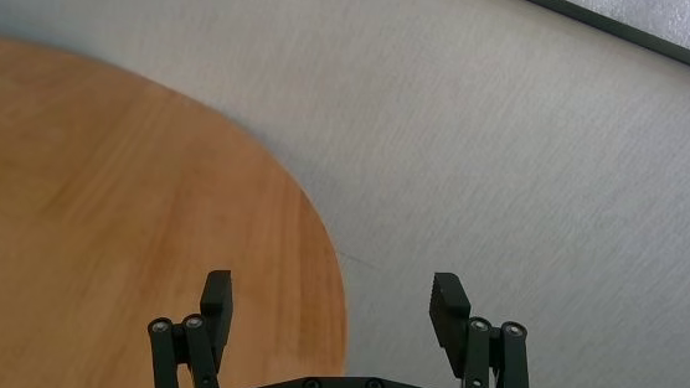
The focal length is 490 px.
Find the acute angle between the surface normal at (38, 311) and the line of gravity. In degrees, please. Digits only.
0
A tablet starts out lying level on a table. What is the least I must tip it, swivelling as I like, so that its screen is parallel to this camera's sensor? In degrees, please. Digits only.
61
